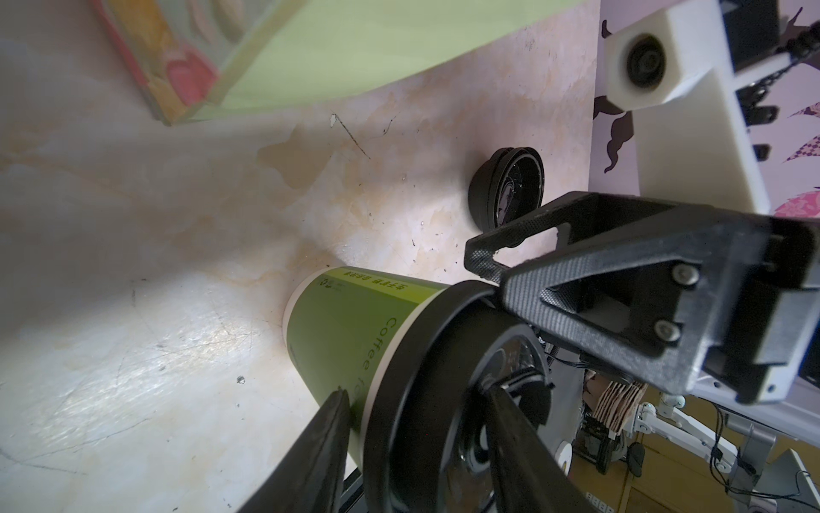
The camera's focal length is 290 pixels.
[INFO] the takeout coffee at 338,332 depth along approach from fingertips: 1.2 inches
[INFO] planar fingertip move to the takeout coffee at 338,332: left 1.2 inches, up 0.1 inches
